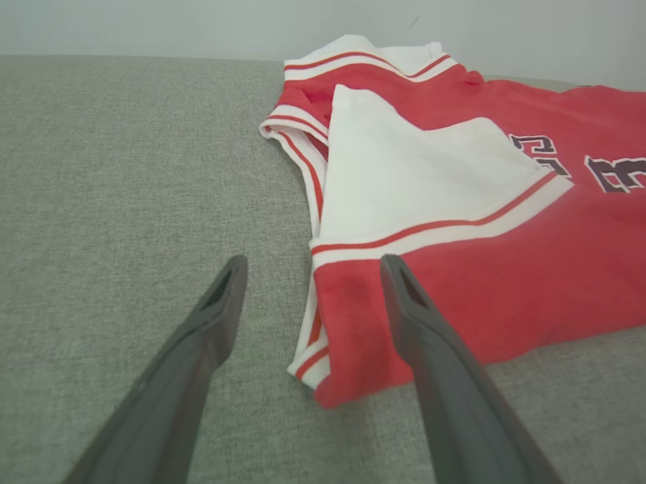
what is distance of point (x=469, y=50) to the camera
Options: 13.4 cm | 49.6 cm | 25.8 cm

49.6 cm

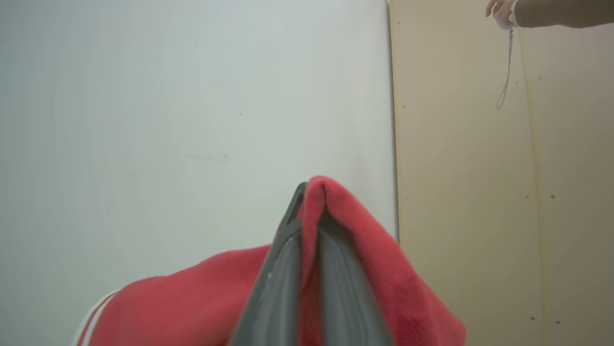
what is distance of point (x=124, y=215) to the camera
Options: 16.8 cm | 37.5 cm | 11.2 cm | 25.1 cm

37.5 cm

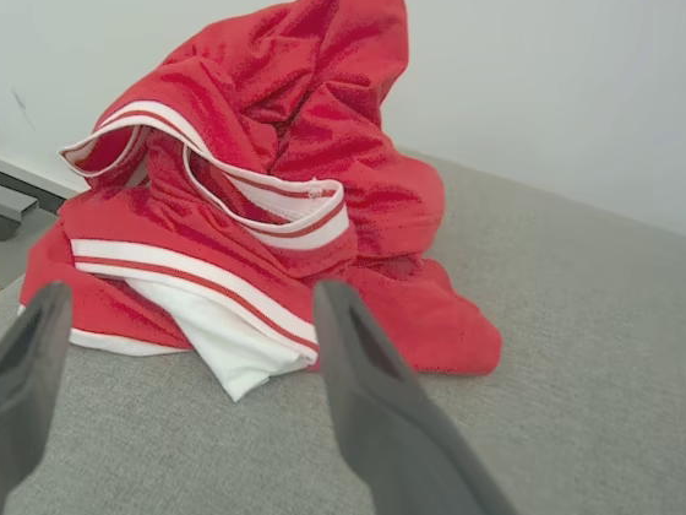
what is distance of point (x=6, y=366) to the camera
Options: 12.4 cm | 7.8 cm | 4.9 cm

7.8 cm

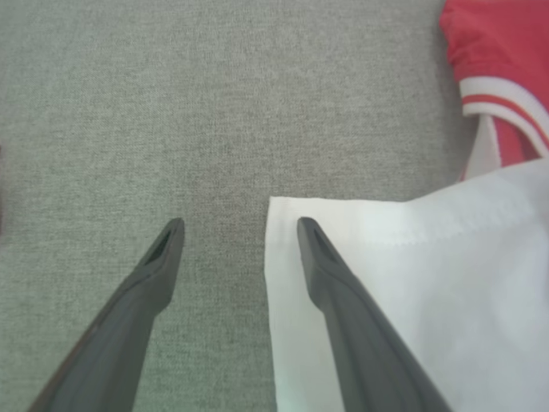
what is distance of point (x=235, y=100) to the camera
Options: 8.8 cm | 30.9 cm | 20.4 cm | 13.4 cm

13.4 cm

